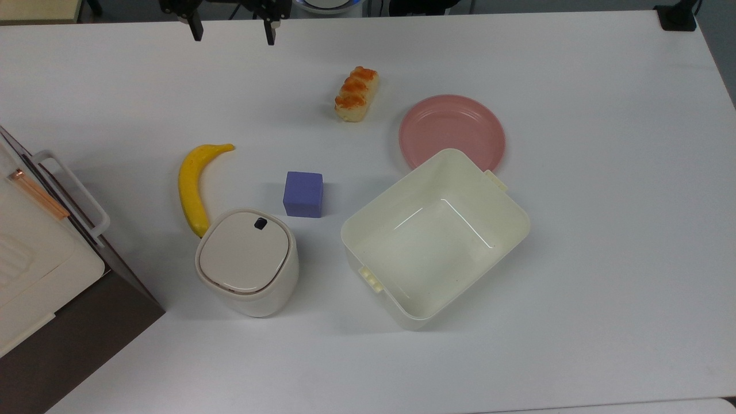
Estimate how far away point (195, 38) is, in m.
0.64
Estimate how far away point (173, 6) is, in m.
0.60
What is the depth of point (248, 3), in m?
0.58
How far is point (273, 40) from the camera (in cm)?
64.6
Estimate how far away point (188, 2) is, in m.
0.59
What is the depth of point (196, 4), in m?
0.59
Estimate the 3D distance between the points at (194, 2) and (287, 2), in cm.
10.6
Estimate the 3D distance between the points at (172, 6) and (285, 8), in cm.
13.4
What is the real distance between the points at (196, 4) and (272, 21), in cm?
8.6
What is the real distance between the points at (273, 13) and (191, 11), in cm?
9.7
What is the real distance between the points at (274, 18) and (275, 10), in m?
0.01
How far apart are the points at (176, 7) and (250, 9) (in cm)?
9.2
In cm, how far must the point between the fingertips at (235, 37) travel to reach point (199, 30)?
4.4
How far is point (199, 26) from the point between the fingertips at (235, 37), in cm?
4.5
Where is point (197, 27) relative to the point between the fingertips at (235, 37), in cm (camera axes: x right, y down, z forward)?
-4.3, -0.7, -1.6
